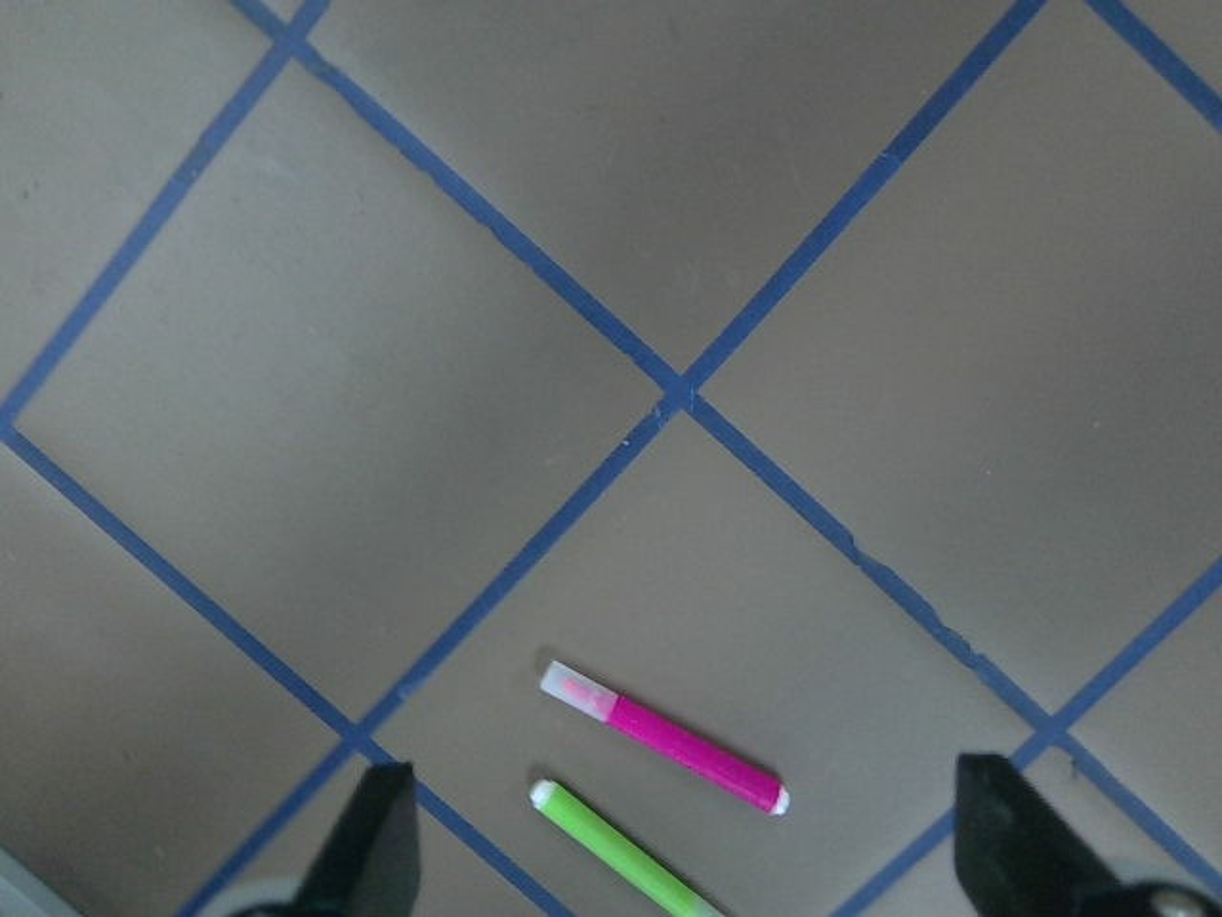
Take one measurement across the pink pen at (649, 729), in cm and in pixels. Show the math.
True size: about 13.2 cm
Edge pixels: (544, 673), (787, 803)
Size in pixels = sqrt((787 - 544)^2 + (803 - 673)^2) = 276 px
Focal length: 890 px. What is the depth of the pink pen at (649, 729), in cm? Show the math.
Distance = focal length * true size / size in pixels = 890 * 13.2 / 276 = 42.6 cm
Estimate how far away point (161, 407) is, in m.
0.432
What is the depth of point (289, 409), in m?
0.427
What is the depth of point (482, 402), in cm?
41.9
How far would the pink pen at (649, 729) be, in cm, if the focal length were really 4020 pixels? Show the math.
Distance = focal length * true size / size in pixels = 4020 * 13.2 / 276 = 192.3 cm
